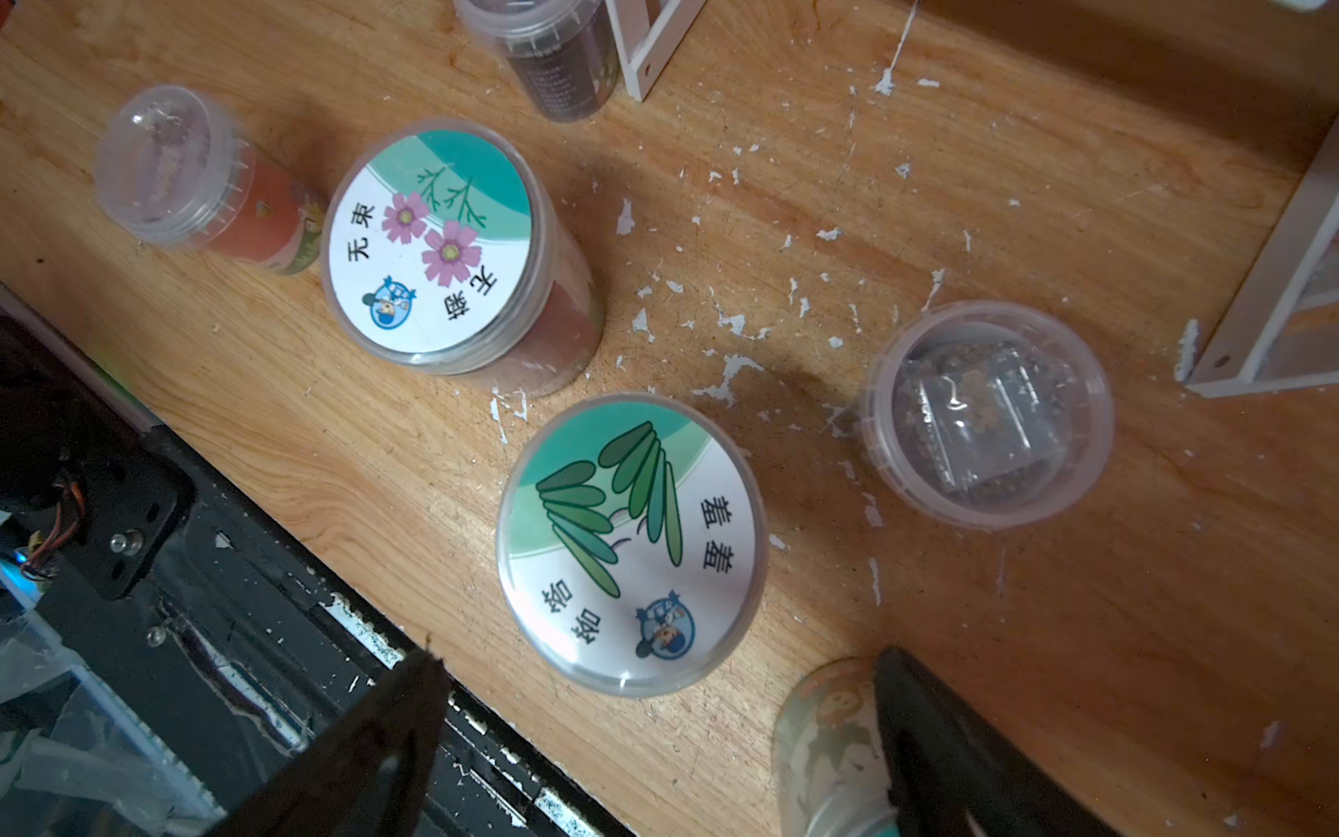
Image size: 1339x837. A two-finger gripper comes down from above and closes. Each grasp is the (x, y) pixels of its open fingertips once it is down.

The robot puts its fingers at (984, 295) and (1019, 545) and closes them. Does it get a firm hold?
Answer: Yes

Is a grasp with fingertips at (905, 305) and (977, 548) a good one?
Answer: Yes

